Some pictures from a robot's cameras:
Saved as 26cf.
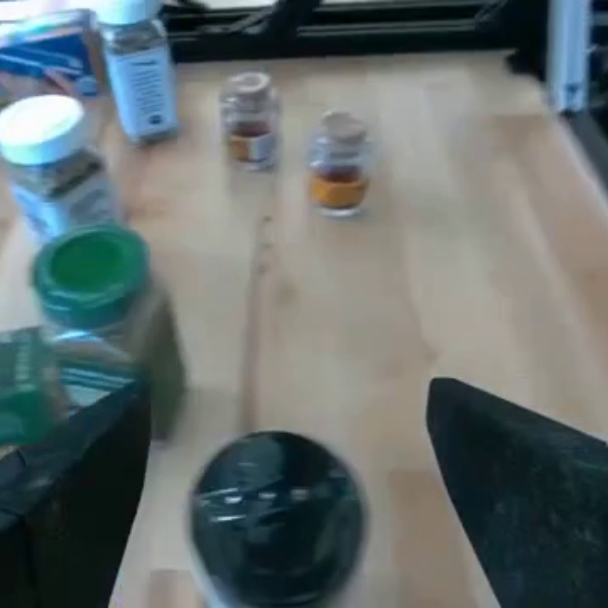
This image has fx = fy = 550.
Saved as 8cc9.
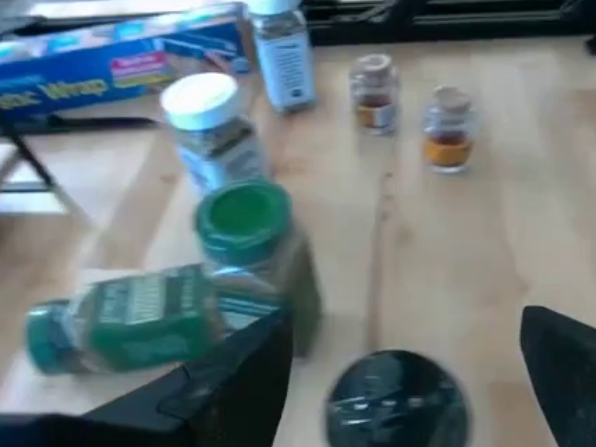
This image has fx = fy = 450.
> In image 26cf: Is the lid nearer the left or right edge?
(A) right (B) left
(B)
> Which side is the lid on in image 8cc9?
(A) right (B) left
(B)
